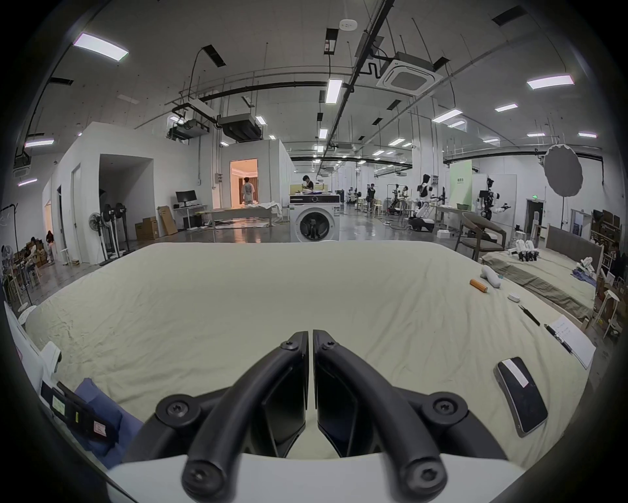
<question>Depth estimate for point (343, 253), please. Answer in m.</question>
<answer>0.840 meters.</answer>
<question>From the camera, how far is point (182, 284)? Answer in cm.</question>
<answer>52.6 centimeters.</answer>
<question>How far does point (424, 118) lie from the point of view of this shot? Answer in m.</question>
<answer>5.219 meters.</answer>
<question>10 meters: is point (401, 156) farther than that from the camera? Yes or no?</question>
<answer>No.</answer>
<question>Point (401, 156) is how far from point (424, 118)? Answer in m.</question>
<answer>2.373 meters.</answer>
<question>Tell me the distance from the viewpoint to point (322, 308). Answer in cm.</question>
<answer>43.2 centimeters.</answer>
